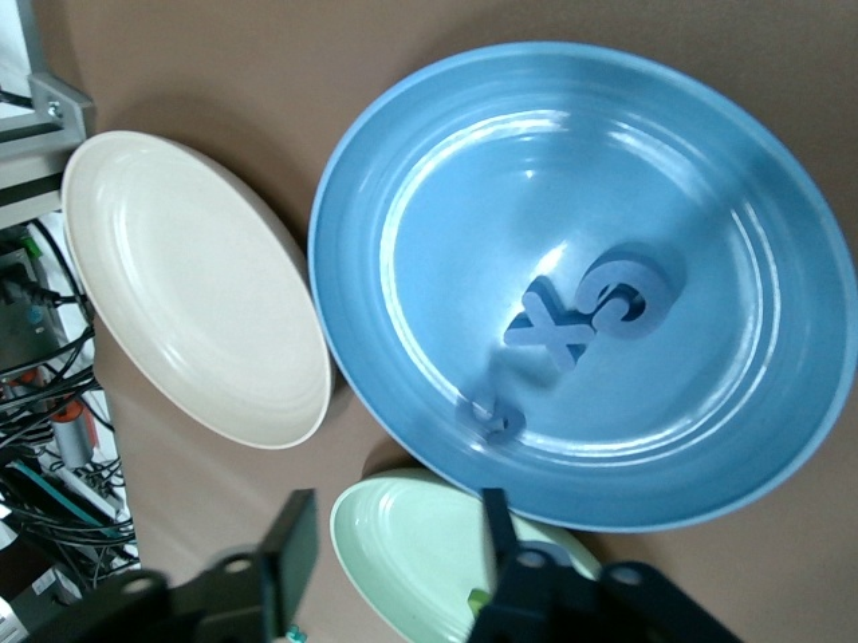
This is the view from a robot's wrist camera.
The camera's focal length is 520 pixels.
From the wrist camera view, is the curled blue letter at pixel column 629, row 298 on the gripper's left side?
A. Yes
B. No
B
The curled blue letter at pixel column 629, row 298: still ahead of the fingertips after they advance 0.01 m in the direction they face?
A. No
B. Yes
B
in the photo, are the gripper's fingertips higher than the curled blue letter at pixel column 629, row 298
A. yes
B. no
B
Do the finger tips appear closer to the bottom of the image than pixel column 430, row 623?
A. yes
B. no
B
